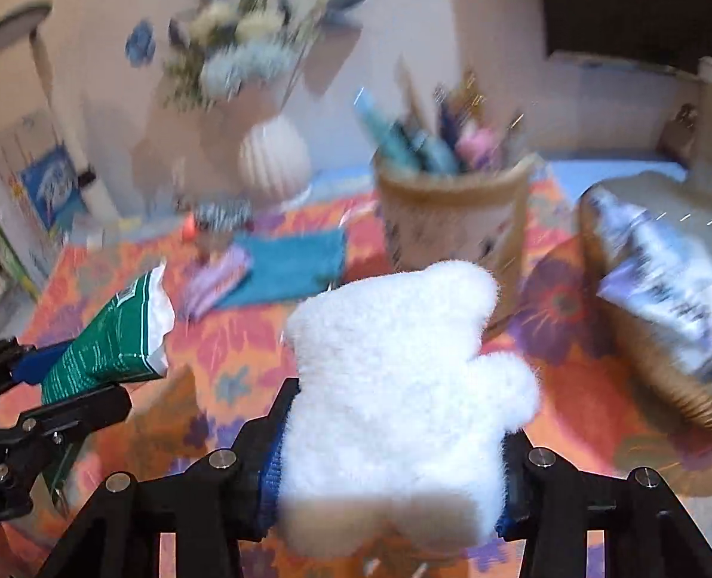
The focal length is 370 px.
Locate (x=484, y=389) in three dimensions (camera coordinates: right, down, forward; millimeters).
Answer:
(32, 25, 85)

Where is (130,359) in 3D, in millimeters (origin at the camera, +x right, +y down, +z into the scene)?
(-83, 25, 115)

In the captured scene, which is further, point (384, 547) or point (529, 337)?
point (529, 337)

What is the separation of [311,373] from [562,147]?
56.8 centimetres

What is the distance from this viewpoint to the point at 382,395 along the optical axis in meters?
0.09

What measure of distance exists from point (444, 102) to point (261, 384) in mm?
229

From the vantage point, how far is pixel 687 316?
0.13 m

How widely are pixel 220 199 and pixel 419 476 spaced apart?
0.59 metres

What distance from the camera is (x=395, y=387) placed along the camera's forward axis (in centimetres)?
8.5

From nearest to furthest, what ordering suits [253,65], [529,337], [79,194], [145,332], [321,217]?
[145,332] < [529,337] < [253,65] < [321,217] < [79,194]

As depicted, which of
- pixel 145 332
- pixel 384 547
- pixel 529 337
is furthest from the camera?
pixel 529 337

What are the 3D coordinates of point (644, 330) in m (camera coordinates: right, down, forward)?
(0.148, 0.021, 0.146)

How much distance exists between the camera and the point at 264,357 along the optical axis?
274mm

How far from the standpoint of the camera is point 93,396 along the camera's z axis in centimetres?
11.9

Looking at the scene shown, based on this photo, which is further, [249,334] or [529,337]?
[249,334]

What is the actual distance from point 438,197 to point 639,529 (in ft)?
0.54

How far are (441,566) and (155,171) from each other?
2.161 ft

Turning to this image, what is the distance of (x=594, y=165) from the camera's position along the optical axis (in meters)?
0.43

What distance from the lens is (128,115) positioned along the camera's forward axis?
0.48 m

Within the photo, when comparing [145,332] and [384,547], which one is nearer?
[145,332]

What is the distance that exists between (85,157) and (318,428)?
0.65 m

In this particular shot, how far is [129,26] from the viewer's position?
1.238 ft

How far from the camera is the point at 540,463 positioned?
7.0 cm
